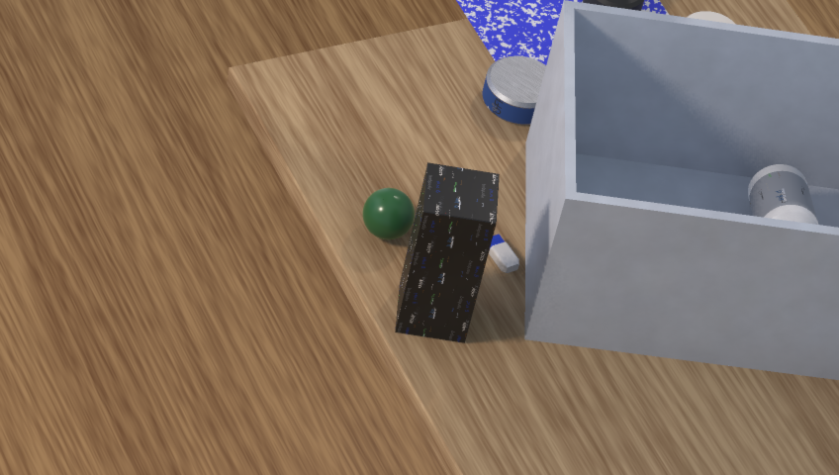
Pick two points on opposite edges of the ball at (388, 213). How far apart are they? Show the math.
True size ~ 5.5 cm
Endpoints: (388, 188), (388, 238)
Size in pixels = 238 - 188 = 50 px
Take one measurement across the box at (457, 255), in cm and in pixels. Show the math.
True size ~ 8.2 cm
Endpoints: (408, 244), (485, 262)
Size in pixels = sqrt((485 - 408)**2 + (262 - 244)**2) = 79 px
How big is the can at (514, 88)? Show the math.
True size ~ 6.2 cm
Endpoints: (484, 80), (537, 94)
Size in pixels = sqrt((537 - 484)**2 + (94 - 80)**2) = 55 px
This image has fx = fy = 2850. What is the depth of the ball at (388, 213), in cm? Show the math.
Distance = focal length * true size / size in pixels = 2850 * 5.5 / 50 = 313.5 cm
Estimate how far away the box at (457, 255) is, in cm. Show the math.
Distance = focal length * true size / size in pixels = 2850 * 8.2 / 79 = 295.8 cm
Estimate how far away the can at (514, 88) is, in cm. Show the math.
Distance = focal length * true size / size in pixels = 2850 * 6.2 / 55 = 321.3 cm
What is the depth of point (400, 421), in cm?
377.0
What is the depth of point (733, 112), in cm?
319.2
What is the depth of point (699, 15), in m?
3.22
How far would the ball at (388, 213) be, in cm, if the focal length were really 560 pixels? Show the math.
Distance = focal length * true size / size in pixels = 560 * 5.5 / 50 = 61.6 cm
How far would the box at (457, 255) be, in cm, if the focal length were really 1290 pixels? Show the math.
Distance = focal length * true size / size in pixels = 1290 * 8.2 / 79 = 133.9 cm
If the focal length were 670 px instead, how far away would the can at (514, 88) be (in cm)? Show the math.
Distance = focal length * true size / size in pixels = 670 * 6.2 / 55 = 75.5 cm
